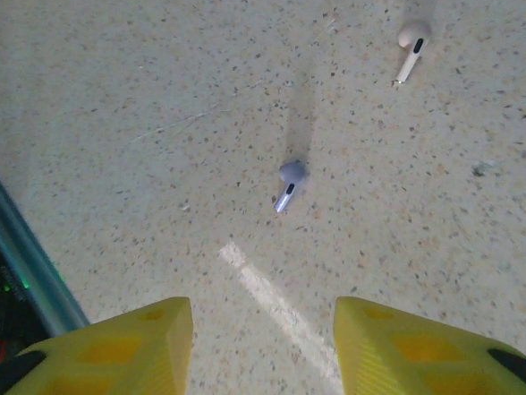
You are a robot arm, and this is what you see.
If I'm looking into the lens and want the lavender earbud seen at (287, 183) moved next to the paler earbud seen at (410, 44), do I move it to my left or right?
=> left
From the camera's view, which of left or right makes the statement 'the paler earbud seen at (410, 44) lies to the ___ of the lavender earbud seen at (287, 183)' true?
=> right
